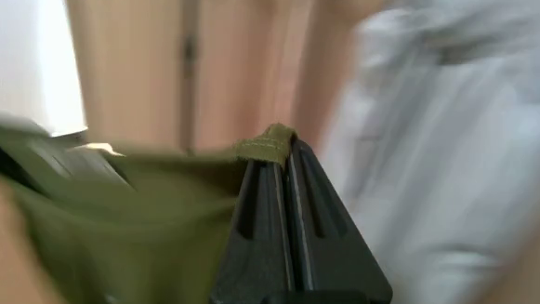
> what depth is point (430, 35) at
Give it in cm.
41.0 cm
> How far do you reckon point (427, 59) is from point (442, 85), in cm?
4.2 cm
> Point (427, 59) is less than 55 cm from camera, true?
Yes
